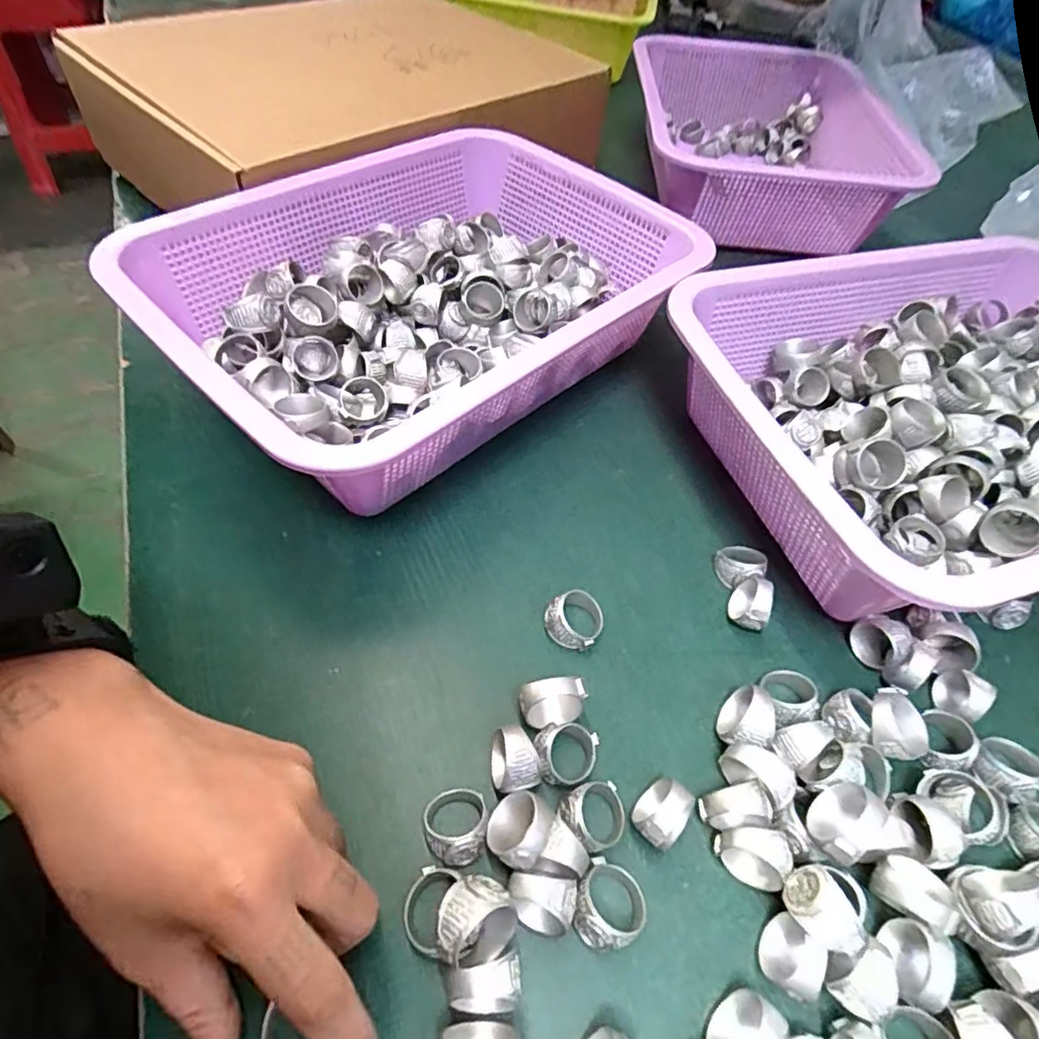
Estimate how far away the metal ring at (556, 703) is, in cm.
25.2
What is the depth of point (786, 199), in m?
0.517
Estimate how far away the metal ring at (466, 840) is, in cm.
22.4
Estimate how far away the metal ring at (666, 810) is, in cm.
23.0
